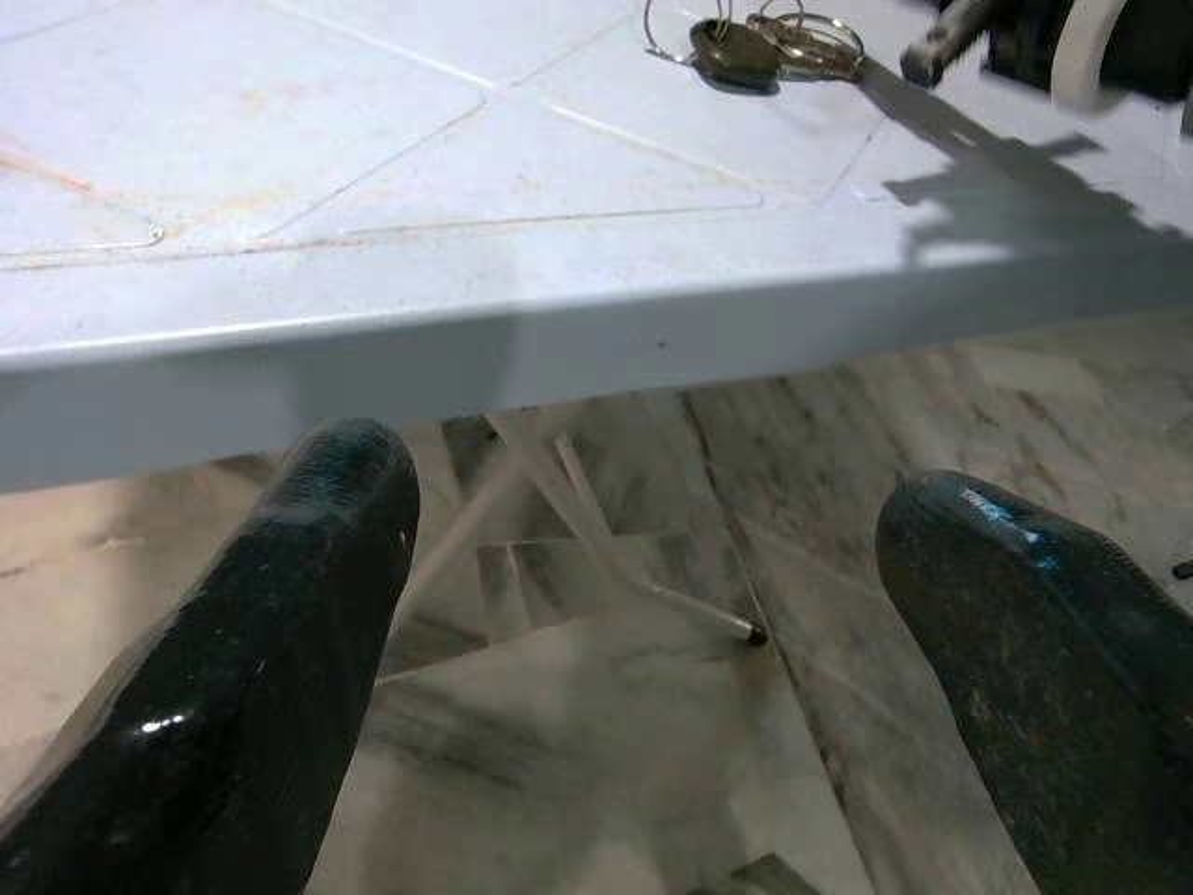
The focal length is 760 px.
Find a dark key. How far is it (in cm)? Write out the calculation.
Location: (735, 56)
Opposite edges: (695, 46), (780, 65)
Size in the image = √((780 − 695)² + (65 − 46)²) = 87 px
Real size ≈ 3.3 cm
Distance from the camera = focal length × real size / size in the image = 760 × 3.3 / 87 = 28.8 cm
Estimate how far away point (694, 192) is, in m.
0.233
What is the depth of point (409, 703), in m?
0.838
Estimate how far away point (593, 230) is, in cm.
21.2
